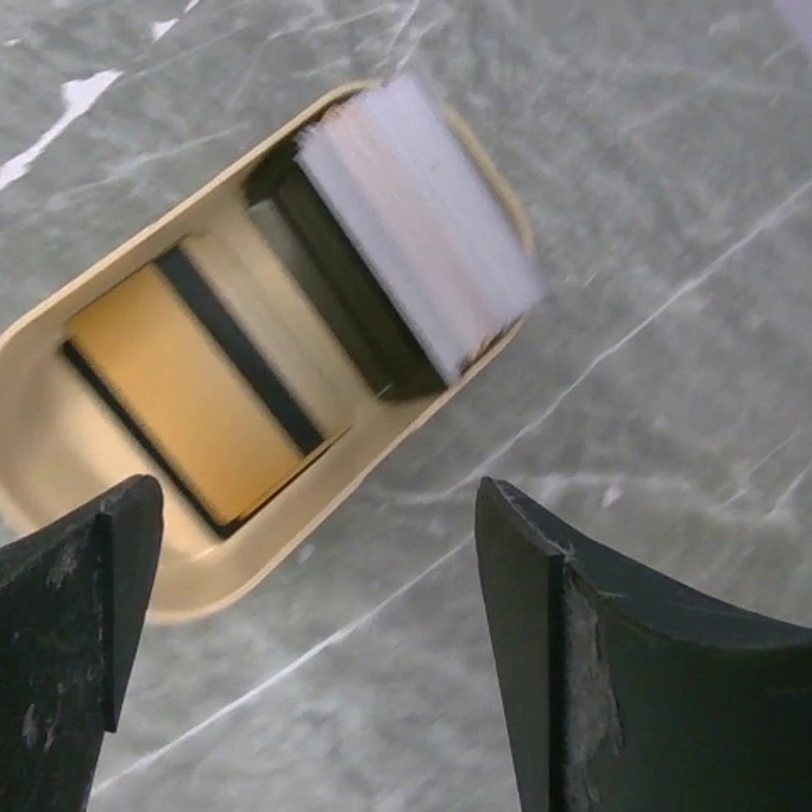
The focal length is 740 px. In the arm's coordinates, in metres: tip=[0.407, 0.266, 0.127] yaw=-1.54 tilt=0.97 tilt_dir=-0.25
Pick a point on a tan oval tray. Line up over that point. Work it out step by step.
Tan oval tray: at (49, 447)
Spot straight below the gripper: (207, 471)
Error right in the picture ≈ -0.051 m
Error up in the picture ≈ 0.008 m
Picture right, in the arm's axes = (cos(yaw), sin(yaw)) = (cos(-1.54), sin(-1.54)) = (0.031, -1.000)
Picture up, in the arm's axes = (-sin(yaw), cos(yaw)) = (1.000, 0.031)
Move = error right × picture right + error up × picture up = -0.051 × (0.031, -1.000) + 0.008 × (1.000, 0.031) = (0.006, 0.051) m
New position = tip + move = (0.407, 0.266) + (0.006, 0.051) = (0.413, 0.317) m
Length of the move = √(0.006² + 0.051²) = 0.051 m
Already lined up (within 0.02 m)? 0.051 ≥ 0.02, so no
